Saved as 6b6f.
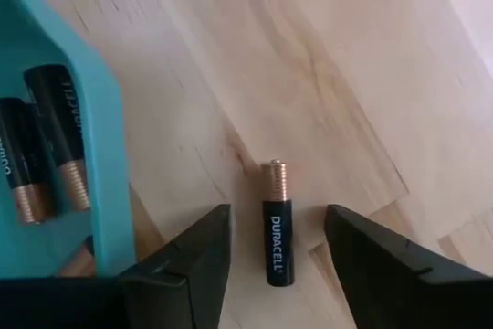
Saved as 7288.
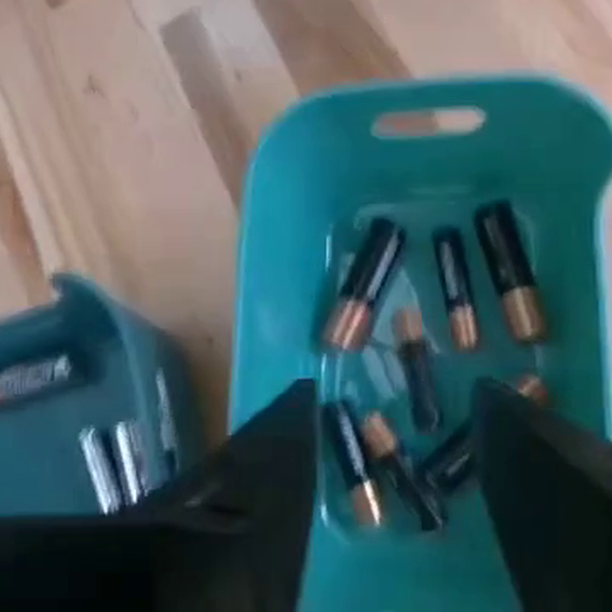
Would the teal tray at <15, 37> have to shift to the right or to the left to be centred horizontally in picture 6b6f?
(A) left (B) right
(B)
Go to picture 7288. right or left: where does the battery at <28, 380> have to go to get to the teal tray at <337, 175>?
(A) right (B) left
(A)
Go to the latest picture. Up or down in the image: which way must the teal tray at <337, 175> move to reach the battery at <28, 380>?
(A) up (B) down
(B)
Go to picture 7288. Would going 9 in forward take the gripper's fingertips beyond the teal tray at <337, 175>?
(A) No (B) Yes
(B)
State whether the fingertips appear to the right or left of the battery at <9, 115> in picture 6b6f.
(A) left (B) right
(B)
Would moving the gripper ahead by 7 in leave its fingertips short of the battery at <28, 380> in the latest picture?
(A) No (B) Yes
(A)
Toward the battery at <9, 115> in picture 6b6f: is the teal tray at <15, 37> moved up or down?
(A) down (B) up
(A)
